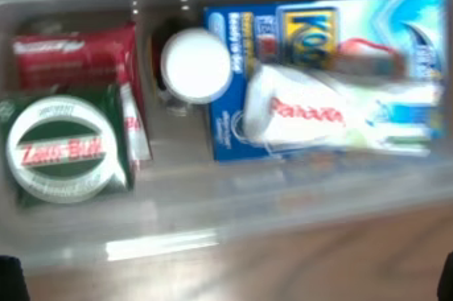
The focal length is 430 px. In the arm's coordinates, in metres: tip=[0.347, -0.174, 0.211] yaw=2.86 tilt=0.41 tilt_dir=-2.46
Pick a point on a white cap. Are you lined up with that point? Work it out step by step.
White cap: pixel (194, 56)
Where the gripper would land: (151, 143)
Offset right in the image ~ 0.014 m
Offset up in the image ~ 0.052 m
Image right, in the arm's axes = (cos(yaw), sin(yaw)) = (cos(2.86), sin(2.86)) = (-0.961, 0.278)
Image up, in the arm's axes = (-sin(yaw), cos(yaw)) = (-0.278, -0.961)
Move = offset right * image right + offset up * image up = 0.014 * (-0.961, 0.278) + 0.052 * (-0.278, -0.961) = (-0.028, -0.046) m
Target = tip + move = (0.347, -0.174) + (-0.028, -0.046) = (0.319, -0.220) m
Length of the move = sqrt((-0.028)**2 + (-0.046)**2) = 0.054 m
Lined up (within 0.02 m)? 0.054 >= 0.02, so no
